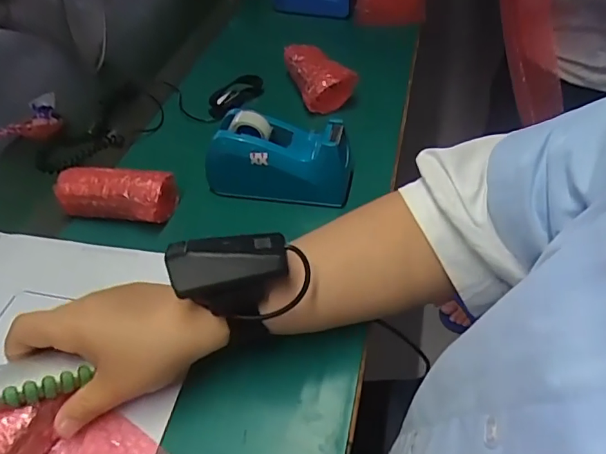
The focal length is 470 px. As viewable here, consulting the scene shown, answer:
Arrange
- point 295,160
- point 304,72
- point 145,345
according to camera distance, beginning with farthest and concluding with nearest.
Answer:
1. point 304,72
2. point 295,160
3. point 145,345

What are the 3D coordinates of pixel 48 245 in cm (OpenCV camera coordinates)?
(-23.3, 1.7, 45.0)

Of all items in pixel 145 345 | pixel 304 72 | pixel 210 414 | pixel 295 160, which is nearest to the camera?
pixel 145 345

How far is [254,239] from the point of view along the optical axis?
0.30 metres

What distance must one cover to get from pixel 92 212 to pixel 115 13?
75.1 centimetres

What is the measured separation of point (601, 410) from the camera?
15.2cm

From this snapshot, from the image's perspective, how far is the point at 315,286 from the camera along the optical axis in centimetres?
31.4

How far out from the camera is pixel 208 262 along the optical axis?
28.4 cm

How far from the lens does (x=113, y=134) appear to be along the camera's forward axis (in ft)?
1.83

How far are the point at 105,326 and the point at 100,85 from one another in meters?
0.49

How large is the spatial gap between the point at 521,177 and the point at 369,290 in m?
0.12

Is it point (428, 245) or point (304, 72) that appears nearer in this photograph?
point (428, 245)

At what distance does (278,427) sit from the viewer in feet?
1.07

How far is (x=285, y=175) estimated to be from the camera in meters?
0.45

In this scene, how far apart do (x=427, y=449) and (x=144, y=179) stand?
0.34 m

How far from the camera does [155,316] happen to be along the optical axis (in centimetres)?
30.6

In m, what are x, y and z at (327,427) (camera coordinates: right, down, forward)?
(0.017, 0.140, 0.324)

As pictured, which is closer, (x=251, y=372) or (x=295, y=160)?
(x=251, y=372)

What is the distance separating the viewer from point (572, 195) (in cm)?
24.5

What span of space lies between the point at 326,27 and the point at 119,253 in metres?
0.52

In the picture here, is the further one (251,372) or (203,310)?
(251,372)

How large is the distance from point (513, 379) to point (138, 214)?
0.36 metres

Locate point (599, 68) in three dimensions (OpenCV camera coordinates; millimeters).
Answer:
(370, -198, 554)
